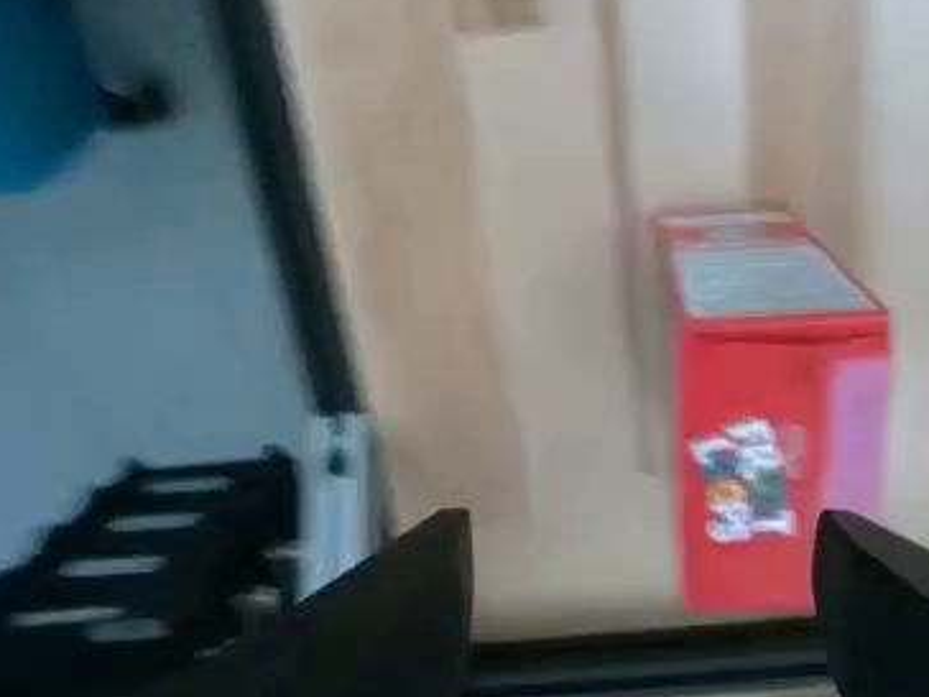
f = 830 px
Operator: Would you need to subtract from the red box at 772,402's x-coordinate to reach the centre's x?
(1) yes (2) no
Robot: (1) yes
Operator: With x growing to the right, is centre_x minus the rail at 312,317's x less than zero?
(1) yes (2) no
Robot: (2) no
